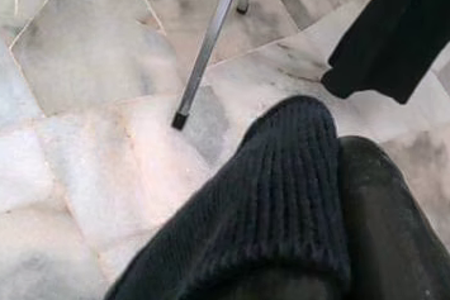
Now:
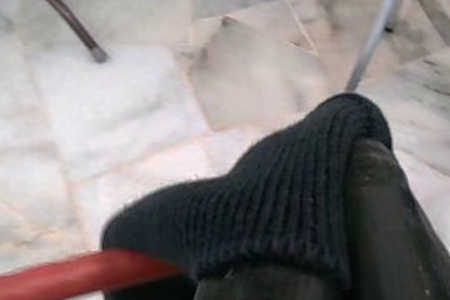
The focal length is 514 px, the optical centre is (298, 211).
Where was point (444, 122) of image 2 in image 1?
hidden
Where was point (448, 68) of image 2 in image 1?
[301, 53]
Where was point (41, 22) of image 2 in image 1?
out of view
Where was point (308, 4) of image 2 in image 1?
out of view
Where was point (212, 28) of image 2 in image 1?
out of view
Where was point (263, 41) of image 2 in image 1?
[103, 16]
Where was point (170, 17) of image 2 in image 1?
out of view
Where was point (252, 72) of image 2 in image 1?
[92, 51]
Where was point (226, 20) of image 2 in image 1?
out of view
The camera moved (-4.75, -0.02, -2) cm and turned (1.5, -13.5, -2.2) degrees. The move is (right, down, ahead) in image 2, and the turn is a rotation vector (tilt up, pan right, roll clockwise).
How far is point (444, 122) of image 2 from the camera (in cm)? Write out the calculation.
Same point in image 1: hidden, so can't triangulate
Estimated depth ≈ 106.4 cm
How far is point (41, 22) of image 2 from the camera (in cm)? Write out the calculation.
Same point in image 1: out of view, so can't triangulate
Estimated depth ≈ 102.0 cm
